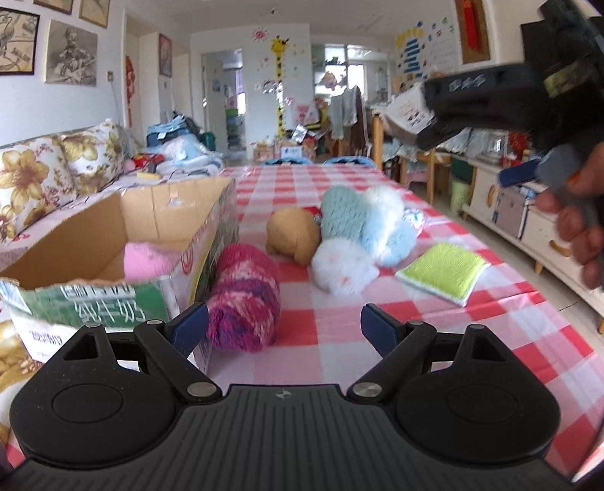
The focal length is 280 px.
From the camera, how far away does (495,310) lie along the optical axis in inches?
10.18

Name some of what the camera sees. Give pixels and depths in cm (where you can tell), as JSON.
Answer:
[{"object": "checked tablecloth", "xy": [333, 334], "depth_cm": 24.9}, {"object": "tan plush", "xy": [294, 235]}, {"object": "cardboard box", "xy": [112, 241], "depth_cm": 35.0}]

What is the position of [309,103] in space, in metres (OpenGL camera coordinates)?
(0.123, 2.028, -3.690)

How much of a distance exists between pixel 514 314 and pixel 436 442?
304mm

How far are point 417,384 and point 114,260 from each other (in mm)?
421

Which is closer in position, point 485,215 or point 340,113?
point 485,215

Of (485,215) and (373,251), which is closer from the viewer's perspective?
(373,251)

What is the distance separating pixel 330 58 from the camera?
395.0 centimetres

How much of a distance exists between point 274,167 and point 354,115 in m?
1.243

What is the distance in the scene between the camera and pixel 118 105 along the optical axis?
1589 mm

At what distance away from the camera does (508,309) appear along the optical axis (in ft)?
0.851

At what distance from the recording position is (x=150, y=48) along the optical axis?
6.735 feet

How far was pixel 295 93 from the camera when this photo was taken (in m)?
3.624

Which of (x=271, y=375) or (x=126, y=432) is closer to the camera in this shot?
(x=126, y=432)

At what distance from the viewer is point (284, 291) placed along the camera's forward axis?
0.306 metres

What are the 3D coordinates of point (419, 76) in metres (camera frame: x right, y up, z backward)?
(1.215, 1.686, -2.299)

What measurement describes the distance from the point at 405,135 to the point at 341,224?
181.9 centimetres

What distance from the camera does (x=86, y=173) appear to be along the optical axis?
1013mm
